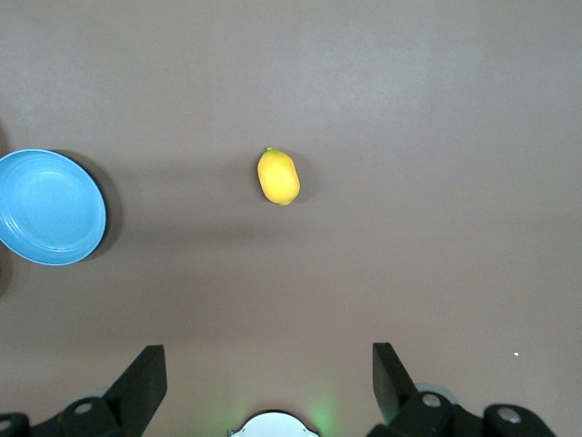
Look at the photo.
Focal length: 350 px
| pixel of the blue plate | <51, 207> |
| the lemon depth from viewpoint | 531 mm |
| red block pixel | not visible |
